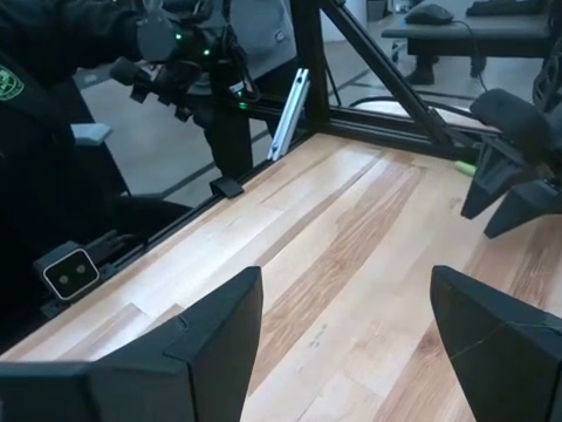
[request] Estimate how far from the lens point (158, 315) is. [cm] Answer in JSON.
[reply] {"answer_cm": 38.3}
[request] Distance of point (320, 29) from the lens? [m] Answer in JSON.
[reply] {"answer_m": 0.558}
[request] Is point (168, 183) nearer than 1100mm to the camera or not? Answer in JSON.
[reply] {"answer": false}
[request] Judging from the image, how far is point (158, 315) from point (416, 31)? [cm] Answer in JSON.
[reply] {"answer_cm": 82.9}
